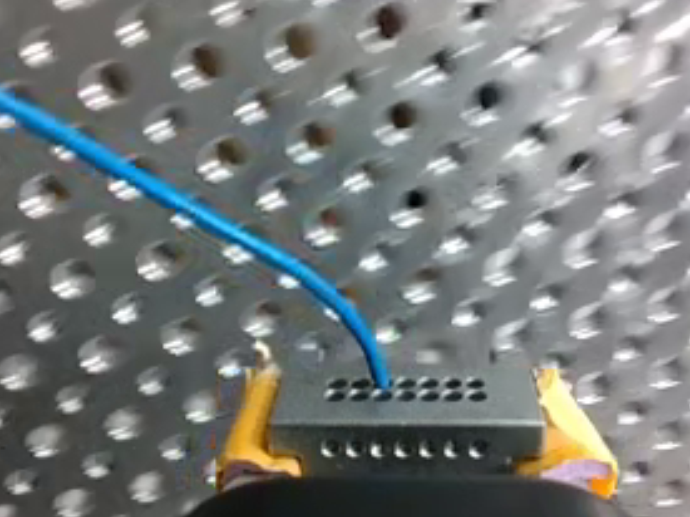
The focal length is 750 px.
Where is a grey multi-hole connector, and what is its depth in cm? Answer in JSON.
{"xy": [455, 422], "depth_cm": 11.2}
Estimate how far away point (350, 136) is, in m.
0.170
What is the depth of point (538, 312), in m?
0.192
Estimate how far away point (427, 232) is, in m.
0.181
